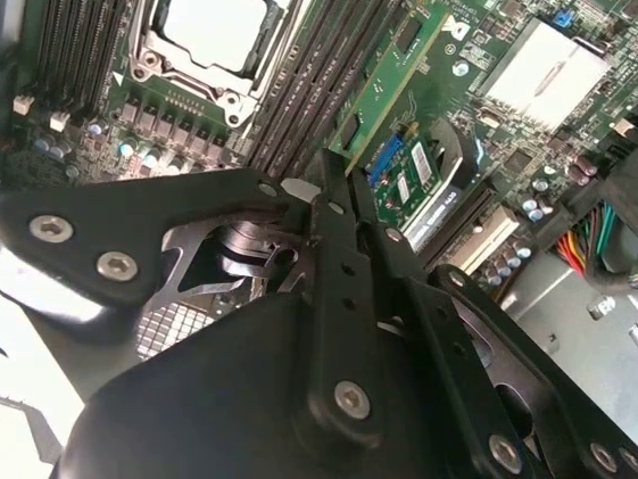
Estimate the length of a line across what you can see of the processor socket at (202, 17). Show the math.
Real size: about 7.7 cm
Edge pixels: (139, 3), (292, 38)
Size in the image = sqrt((292 - 139)^2 + (38 - 3)^2) = 157 px
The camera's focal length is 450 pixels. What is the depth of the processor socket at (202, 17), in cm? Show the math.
Depth = focal length * real size / size in the image = 450 * 7.7 / 157 = 22.1 cm
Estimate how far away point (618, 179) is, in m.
0.224
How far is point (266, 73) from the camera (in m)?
0.239
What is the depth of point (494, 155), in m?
0.256
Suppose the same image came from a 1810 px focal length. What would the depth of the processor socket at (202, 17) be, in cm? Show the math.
Depth = focal length * real size / size in the image = 1810 * 7.7 / 157 = 88.8 cm
